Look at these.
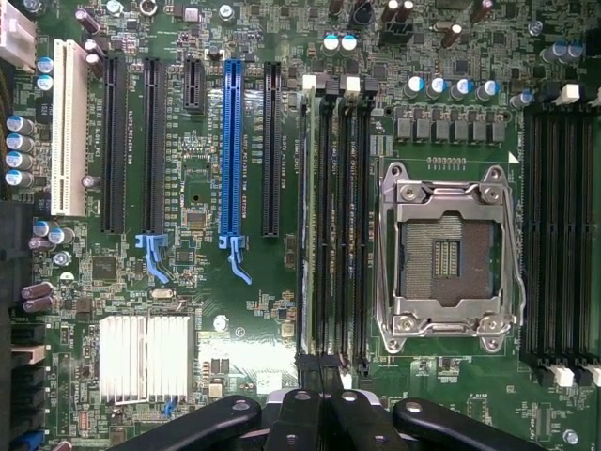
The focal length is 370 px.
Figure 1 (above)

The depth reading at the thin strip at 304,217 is 20.1 cm.
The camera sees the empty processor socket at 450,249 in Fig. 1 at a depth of 20.4 cm.
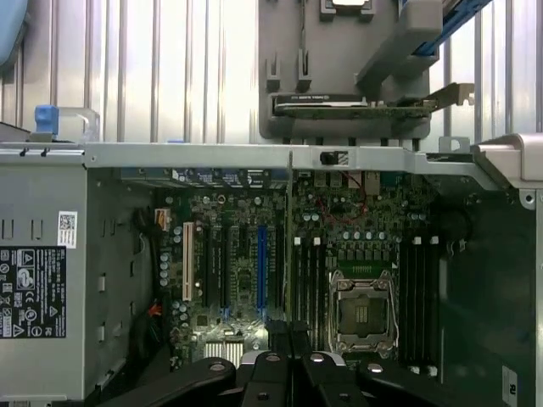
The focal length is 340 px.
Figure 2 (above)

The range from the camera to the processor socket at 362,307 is 38.2 cm.
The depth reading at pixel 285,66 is 39.4 cm.
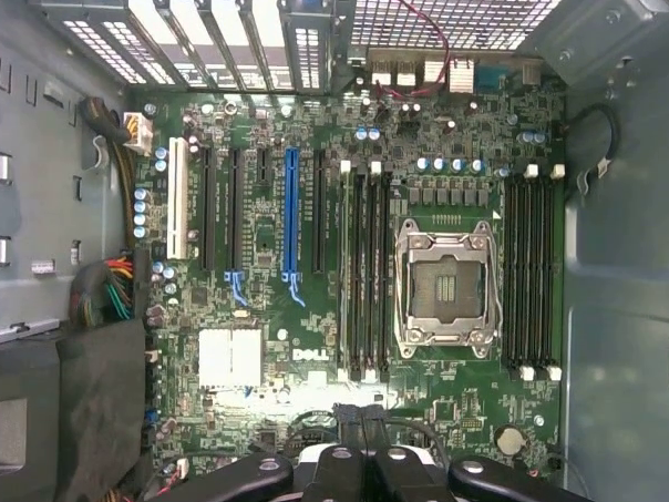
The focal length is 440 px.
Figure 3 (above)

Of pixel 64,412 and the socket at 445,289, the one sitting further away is the socket at 445,289.
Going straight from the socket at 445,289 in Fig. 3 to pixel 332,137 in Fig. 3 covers 14.4 cm.
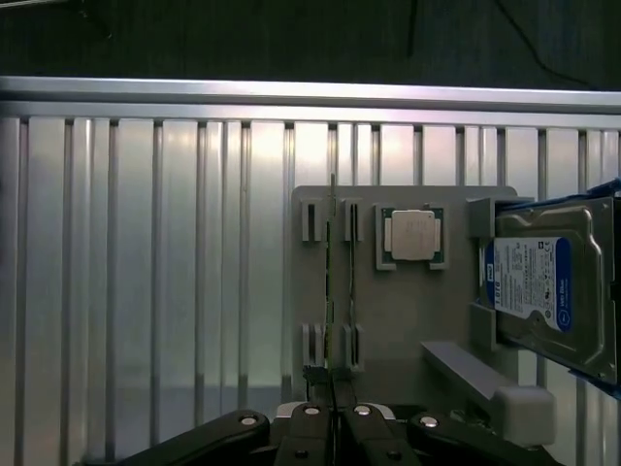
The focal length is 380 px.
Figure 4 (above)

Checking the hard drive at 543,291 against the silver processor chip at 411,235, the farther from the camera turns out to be the silver processor chip.
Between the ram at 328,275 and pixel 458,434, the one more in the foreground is pixel 458,434.
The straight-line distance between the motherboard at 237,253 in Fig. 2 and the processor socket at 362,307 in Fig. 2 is 15.5 cm.
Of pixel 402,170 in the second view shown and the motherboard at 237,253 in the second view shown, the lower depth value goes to pixel 402,170 in the second view shown.
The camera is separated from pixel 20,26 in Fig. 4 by 117.5 cm.
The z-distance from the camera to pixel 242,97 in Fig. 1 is 19.8 cm.
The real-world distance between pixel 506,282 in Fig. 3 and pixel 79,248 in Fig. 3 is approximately 29.7 cm.
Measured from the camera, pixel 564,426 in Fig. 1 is 21.0 cm away.
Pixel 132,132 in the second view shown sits 39.6 cm from the camera.
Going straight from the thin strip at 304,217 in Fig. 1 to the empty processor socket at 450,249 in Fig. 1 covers 8.2 cm.
